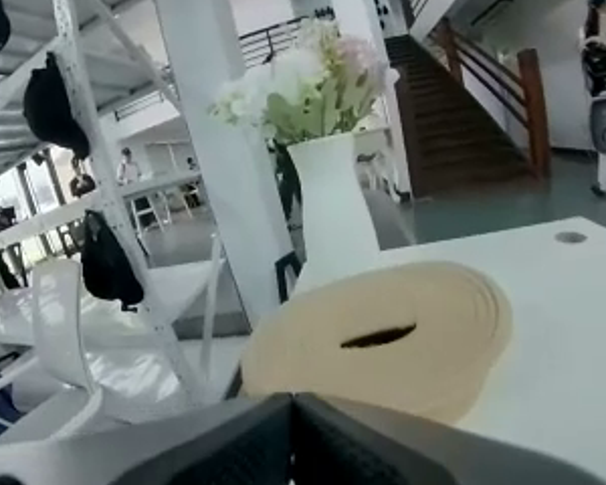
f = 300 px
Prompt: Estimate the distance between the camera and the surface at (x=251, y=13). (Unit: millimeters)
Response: 5005 mm.

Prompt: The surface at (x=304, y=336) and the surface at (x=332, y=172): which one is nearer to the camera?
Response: The surface at (x=304, y=336).

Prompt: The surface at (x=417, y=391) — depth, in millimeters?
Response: 186 mm.

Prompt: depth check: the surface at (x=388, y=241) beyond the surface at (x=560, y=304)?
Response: Yep.

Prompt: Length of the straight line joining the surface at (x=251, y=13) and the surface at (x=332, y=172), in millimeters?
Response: 6445 mm.

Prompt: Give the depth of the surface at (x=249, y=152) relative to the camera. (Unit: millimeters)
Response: 1040 mm.

